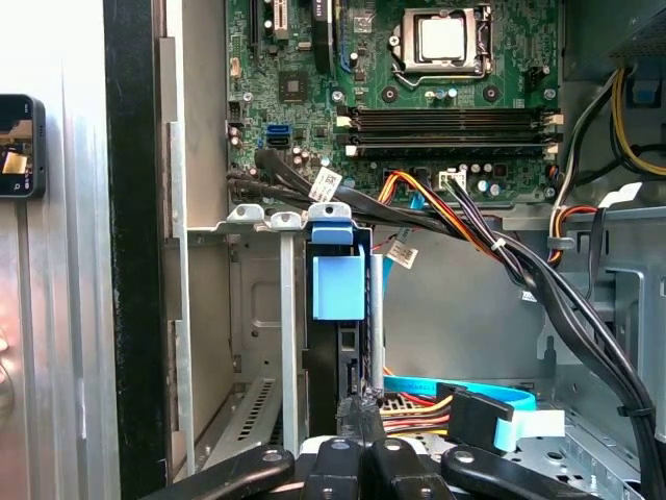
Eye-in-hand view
the green circuit board near (x=416, y=94) range from camera (metres): 0.302
line length the surface at (x=27, y=169) to the green circuit board near (x=416, y=94) (metres): 0.300
larger camera distance the disk near (x=338, y=284) or the surface at (x=27, y=169): surface at (x=27, y=169)
the disk near (x=338, y=284) to the metal drive cage near (x=261, y=219) straight line (metres): 0.041
distance the surface at (x=443, y=159) to the surface at (x=624, y=86) (metres): 0.154
the metal drive cage near (x=261, y=219) depth from viewpoint (metres): 0.166
the surface at (x=458, y=95) ↔ the surface at (x=446, y=228) distance (metres): 0.113
greater camera distance (the surface at (x=390, y=386), the surface at (x=458, y=95)): surface at (x=458, y=95)
